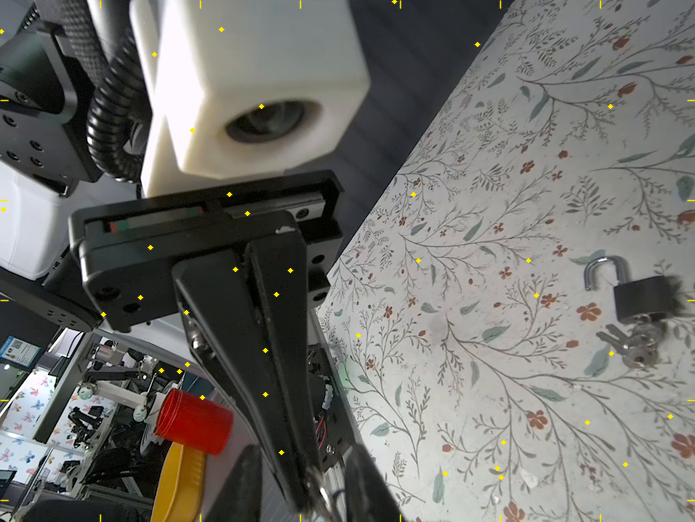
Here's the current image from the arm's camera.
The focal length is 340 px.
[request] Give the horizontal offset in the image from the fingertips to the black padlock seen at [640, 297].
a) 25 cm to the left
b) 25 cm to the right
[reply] b)
